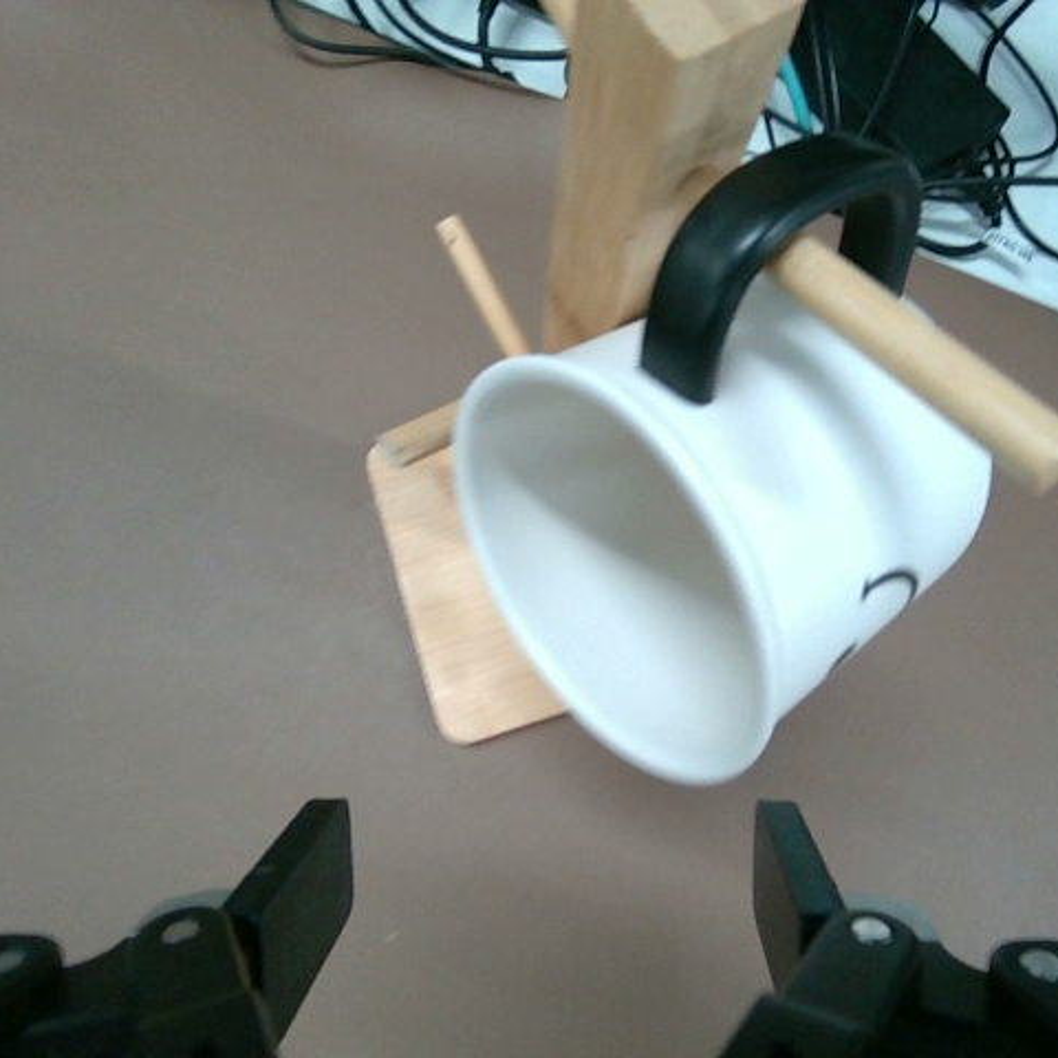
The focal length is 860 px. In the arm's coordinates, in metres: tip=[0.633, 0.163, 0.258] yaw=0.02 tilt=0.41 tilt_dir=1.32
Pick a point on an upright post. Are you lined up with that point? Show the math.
Upright post: at (653, 133)
Where the gripper would land: (525, 829)
Error right in the picture: about 0.013 m
Error up in the picture: about 0.113 m
Picture right, in the arm's axes = (cos(yaw), sin(yaw)) = (cos(0.02), sin(0.02)) = (1.000, 0.020)
Picture up, in the arm's axes = (-sin(yaw), cos(yaw)) = (-0.020, 1.000)
Move = error right * picture right + error up * picture up = 0.013 * (1.000, 0.020) + 0.113 * (-0.020, 1.000) = (0.011, 0.113) m
Target = tip + move = (0.633, 0.163) + (0.011, 0.113) = (0.644, 0.276) m
Distance to move = sqrt(0.011^2 + 0.113^2) = 0.114 m
Lined up (within 0.02 m)? 0.114 >= 0.02, so no
